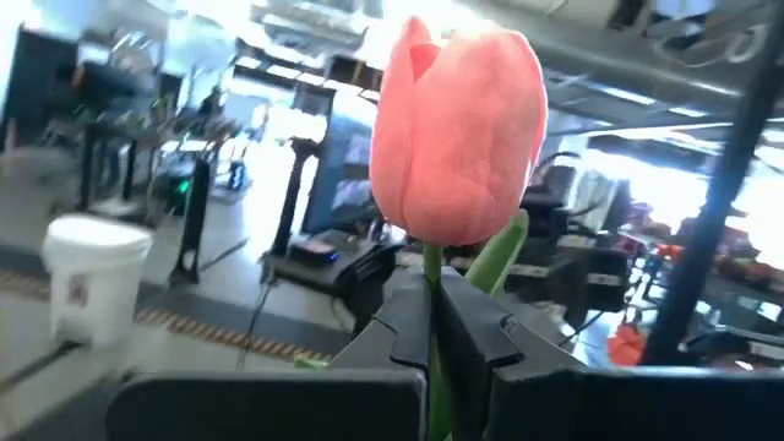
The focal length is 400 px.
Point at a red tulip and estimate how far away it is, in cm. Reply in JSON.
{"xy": [461, 121], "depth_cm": 8.7}
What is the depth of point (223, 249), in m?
3.87
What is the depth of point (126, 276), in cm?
204.8
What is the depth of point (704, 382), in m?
0.03
